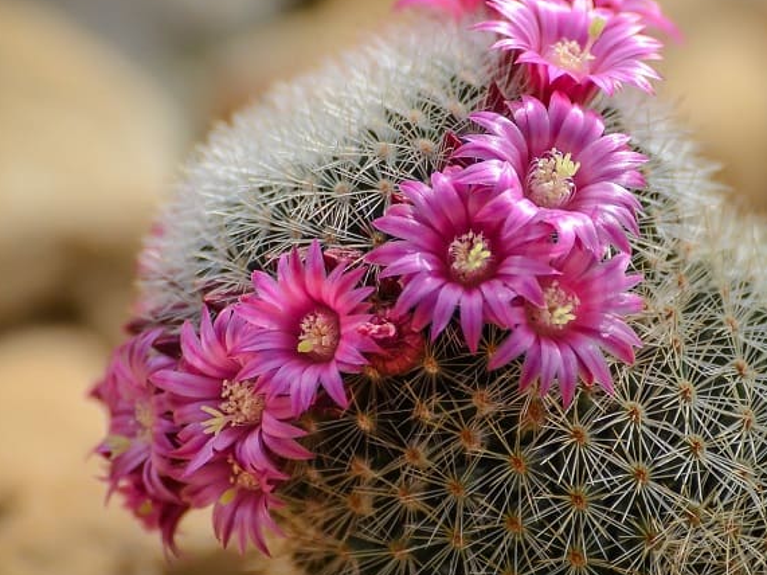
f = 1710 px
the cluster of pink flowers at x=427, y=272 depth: 0.149 metres.
